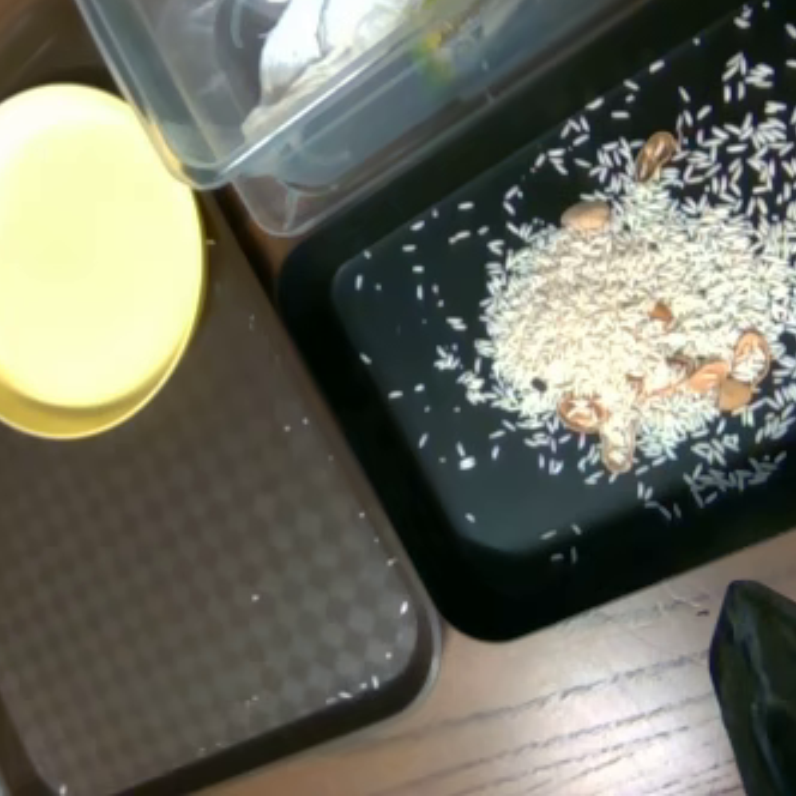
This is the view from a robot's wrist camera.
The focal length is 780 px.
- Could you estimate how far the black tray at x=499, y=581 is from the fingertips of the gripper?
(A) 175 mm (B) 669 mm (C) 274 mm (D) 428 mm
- C
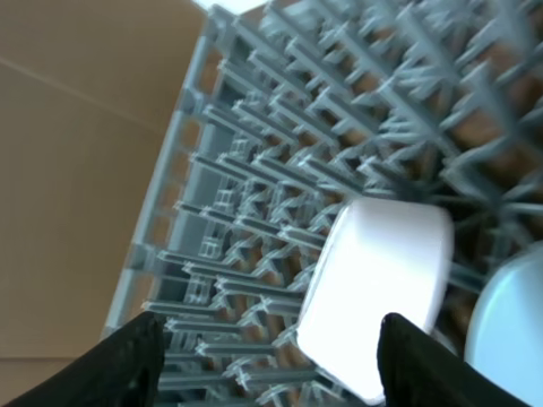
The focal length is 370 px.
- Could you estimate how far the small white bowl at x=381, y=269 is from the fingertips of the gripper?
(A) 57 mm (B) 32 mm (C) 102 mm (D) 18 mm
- C
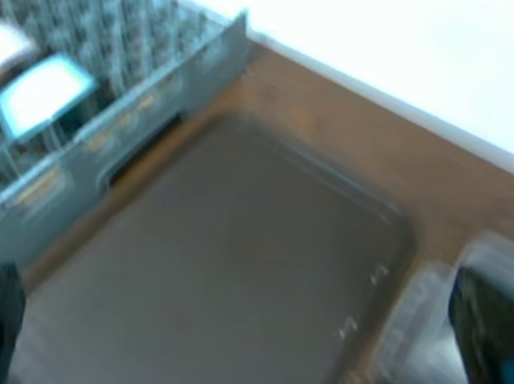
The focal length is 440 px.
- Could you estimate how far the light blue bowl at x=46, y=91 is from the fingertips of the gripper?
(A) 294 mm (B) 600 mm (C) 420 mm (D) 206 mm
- C
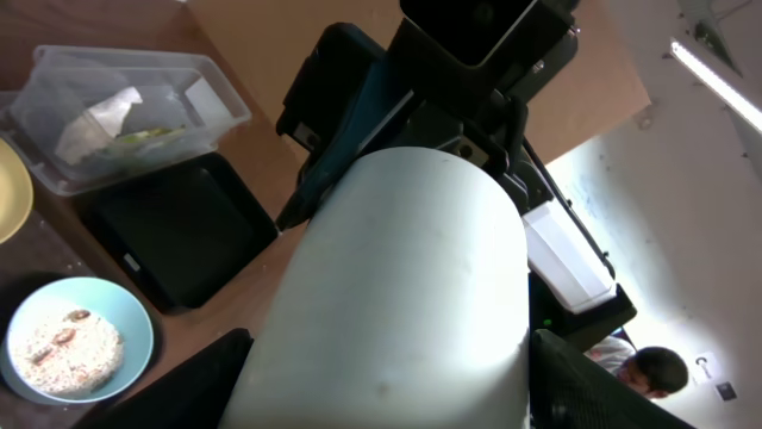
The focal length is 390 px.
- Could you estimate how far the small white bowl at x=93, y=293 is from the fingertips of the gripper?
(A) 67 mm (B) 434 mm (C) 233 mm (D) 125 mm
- B
